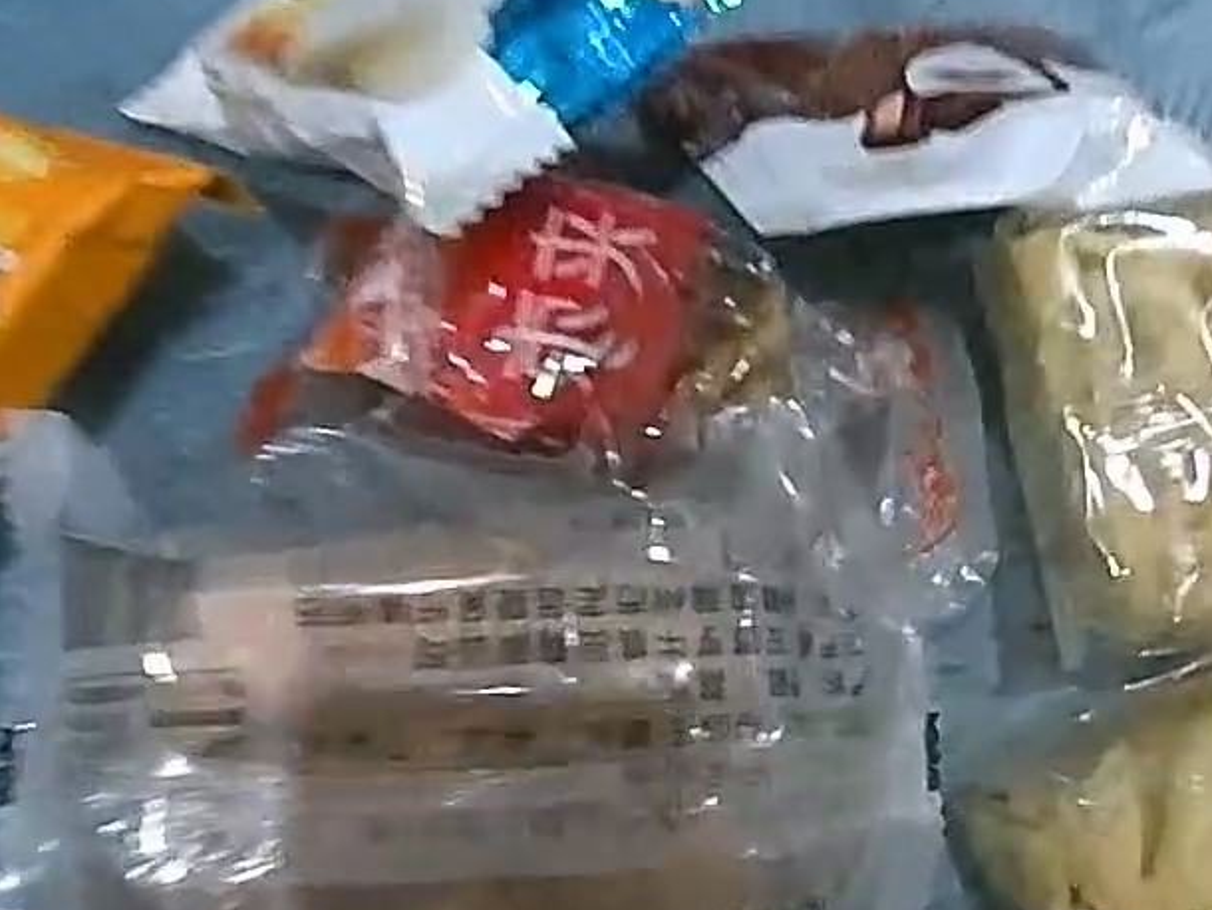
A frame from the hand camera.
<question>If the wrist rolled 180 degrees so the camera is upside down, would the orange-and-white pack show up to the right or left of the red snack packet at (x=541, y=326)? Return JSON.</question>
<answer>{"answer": "right"}</answer>
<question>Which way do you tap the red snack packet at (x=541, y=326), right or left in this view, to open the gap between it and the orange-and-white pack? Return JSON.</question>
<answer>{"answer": "right"}</answer>
